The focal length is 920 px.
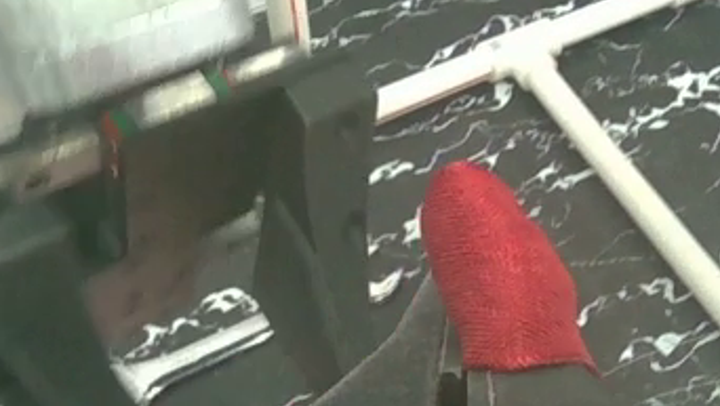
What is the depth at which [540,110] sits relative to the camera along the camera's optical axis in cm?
71.6

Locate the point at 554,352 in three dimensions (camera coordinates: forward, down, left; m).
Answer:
(0.099, 0.016, -0.021)

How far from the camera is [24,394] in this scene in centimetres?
21.0

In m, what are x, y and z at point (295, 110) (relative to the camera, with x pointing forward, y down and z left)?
(0.217, -0.022, 0.014)

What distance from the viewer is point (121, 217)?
0.720ft

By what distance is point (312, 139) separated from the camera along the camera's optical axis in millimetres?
218

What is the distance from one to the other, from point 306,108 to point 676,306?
0.465m

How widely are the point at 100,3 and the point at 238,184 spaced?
0.086 m

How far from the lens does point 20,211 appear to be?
19.1cm

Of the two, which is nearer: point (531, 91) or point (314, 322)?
point (314, 322)

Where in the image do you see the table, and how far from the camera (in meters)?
(704, 154), 0.683 meters

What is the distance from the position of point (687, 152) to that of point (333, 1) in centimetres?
32.8

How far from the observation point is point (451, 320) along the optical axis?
0.111 meters

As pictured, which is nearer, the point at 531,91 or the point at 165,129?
the point at 165,129

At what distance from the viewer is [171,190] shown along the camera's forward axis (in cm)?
22.2

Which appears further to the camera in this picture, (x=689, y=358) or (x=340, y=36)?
(x=340, y=36)

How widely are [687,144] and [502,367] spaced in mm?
643

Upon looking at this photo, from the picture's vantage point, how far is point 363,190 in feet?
0.781
